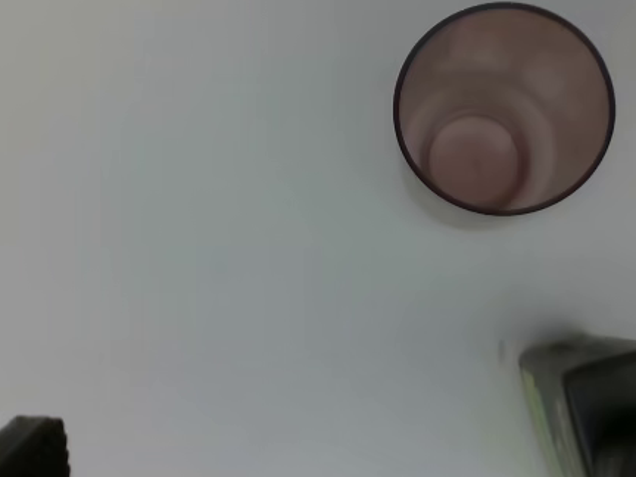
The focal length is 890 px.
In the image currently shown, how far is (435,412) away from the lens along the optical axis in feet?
1.21

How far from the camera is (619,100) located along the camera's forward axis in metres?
0.37

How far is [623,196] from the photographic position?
14.55 inches

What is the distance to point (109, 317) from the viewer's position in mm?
380

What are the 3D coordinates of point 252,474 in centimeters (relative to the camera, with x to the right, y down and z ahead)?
(-2.7, 9.7, 37.1)

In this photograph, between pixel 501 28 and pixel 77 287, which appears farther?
pixel 77 287

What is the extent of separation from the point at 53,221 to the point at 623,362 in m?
0.24

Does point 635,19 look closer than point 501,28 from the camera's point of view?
No

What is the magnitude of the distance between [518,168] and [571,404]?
13.4cm

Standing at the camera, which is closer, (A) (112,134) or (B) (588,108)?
(B) (588,108)

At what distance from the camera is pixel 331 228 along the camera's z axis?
14.82 inches

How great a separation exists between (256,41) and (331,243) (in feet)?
0.31

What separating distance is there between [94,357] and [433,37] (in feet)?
0.65

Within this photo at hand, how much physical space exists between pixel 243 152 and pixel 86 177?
0.224 feet

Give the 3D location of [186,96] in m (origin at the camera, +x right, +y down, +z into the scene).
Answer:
(-0.057, -0.061, 0.385)

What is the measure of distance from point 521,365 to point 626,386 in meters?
0.10

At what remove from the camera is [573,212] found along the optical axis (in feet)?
1.22

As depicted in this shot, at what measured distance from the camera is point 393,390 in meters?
0.37

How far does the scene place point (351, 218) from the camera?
0.38 m

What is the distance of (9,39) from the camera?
39.2 cm

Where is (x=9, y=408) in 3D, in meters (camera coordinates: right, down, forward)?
(-0.129, 0.071, 0.379)
